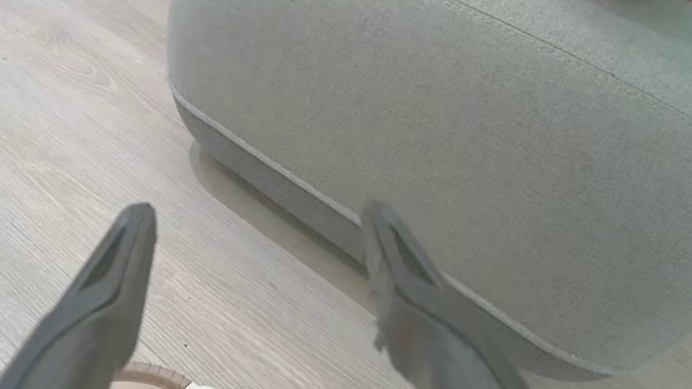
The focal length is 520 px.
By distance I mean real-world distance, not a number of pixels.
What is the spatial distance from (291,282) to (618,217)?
34.3 cm

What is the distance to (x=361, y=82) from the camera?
0.47 metres

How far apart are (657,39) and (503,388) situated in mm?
422

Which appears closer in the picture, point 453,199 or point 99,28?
point 453,199

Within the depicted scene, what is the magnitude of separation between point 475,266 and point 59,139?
542 millimetres

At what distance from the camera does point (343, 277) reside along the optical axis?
643mm

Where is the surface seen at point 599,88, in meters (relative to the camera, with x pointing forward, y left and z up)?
(0.398, -0.184, 0.079)

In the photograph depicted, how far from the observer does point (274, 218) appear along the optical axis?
2.206 ft

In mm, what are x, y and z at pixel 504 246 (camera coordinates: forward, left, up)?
(472, -134, -44)

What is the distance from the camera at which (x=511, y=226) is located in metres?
0.46

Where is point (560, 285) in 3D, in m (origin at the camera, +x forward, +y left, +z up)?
(0.464, -0.177, -0.075)

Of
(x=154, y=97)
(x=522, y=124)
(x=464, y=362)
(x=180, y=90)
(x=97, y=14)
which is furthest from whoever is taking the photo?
(x=97, y=14)

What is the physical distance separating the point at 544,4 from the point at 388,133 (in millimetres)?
162

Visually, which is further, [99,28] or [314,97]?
[99,28]

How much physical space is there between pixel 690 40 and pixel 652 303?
0.676 ft

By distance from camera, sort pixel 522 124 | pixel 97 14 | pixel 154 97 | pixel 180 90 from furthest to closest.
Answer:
pixel 97 14, pixel 154 97, pixel 180 90, pixel 522 124

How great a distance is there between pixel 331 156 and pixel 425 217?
10.7 cm

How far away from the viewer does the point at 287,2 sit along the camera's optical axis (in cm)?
47.0

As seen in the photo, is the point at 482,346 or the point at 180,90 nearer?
the point at 482,346

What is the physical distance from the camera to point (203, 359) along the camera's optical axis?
20.15 inches

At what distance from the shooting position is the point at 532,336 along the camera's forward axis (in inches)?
19.96

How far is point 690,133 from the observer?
38.5 cm

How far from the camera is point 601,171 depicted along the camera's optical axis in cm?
40.8
